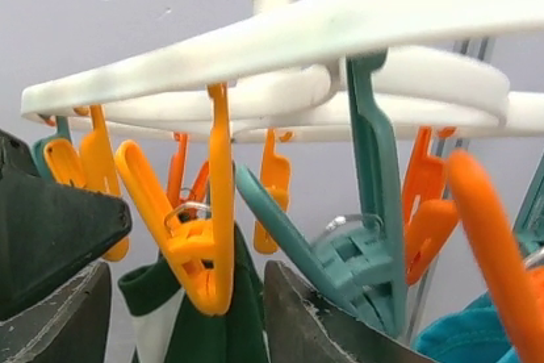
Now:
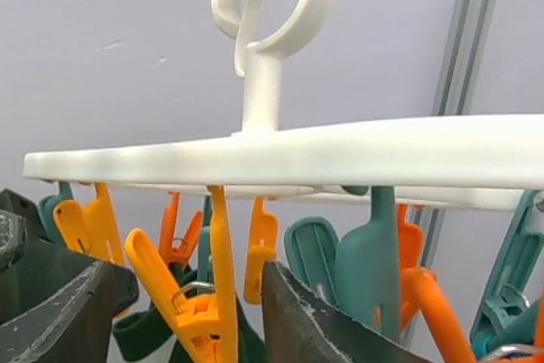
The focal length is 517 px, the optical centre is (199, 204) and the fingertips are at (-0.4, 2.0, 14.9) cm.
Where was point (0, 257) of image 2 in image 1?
out of view
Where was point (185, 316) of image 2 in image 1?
[177, 240]
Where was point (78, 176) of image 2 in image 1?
[74, 103]
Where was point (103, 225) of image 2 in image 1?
[100, 161]
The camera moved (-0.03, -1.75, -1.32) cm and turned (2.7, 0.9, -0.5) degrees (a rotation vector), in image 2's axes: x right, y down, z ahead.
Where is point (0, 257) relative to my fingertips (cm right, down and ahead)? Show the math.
Same point in image 1: out of view, so can't triangulate
Depth ~ 15.0 cm
Right of the camera = (x - centre x) * depth / focal length = (0 - 199) * 15.0 / 517 = -5.8 cm
Down from the camera = (y - centre y) * depth / focal length = (257 - 204) * 15.0 / 517 = 1.5 cm
Offset = (right, down, depth) - fingertips = (-5.8, 1.5, 15.0) - (-0.4, 2.0, 14.9) = (-5.4, -0.5, 0.1) cm
Would closing now pinch that exact spot? no
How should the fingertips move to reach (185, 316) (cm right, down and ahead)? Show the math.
Same point in image 1: (177, 240)
Lens distortion: small
Corrected for the turn = (177, 240) rotated by (-2.7, -0.9, 0.5) degrees = (168, 264)
Shift in y = 264 - 316 = -52 px
Pixels from centre = 264 - 204 = 60 px
Depth = (focal length * move down - pixels from centre * move ahead) / shift = (517 * (-1.75) - 60 * (-1.32)) / (-52) = (-904.75 - (-79.2)) / (-52) = -825.55 / (-52) = 15.9 cm
Right of the camera = (x - centre x) * depth / focal length = (185 - 199) * 15.9 / 517 = -0.4 cm
Down from the camera = (y - centre y) * depth / focal length = (316 - 204) * 15.9 / 517 = 3.4 cm
Offset = (right, down, depth) - fingertips = (-0.4, 3.4, 15.9) - (-0.4, 2.0, 14.9) = (0.0, 1.4, 1.0) cm
Would closing now pinch that exact spot? maybe
